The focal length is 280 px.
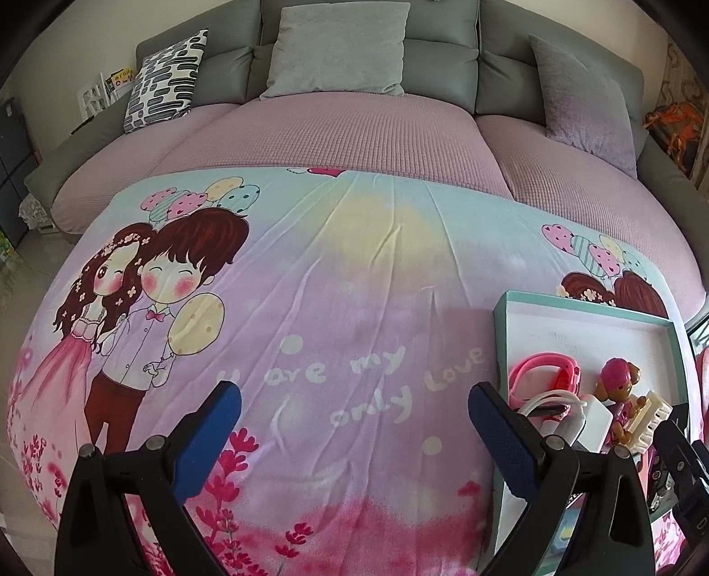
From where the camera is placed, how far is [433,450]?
167 mm

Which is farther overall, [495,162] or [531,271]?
[495,162]

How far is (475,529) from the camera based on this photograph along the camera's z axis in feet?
0.411

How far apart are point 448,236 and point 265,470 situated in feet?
0.911

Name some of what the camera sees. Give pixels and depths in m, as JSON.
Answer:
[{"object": "pink watch", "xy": [543, 373], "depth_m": 0.190}, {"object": "tray", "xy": [501, 348], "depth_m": 0.192}]

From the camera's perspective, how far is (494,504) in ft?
0.409

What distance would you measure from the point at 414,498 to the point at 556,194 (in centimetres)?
51.0

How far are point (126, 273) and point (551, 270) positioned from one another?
1.652 feet

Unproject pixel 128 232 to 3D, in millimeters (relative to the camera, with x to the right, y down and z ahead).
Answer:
(-327, -87, 300)

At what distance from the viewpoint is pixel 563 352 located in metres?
0.198

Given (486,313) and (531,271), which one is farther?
(531,271)

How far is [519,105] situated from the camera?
2.028ft

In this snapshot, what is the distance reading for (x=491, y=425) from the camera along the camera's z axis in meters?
0.084

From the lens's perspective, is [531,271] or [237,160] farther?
[237,160]

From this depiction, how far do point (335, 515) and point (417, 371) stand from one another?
0.124 meters

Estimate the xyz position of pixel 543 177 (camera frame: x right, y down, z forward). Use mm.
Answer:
(357, -216, 408)

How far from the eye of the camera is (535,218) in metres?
0.314

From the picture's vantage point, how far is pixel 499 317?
0.208 metres
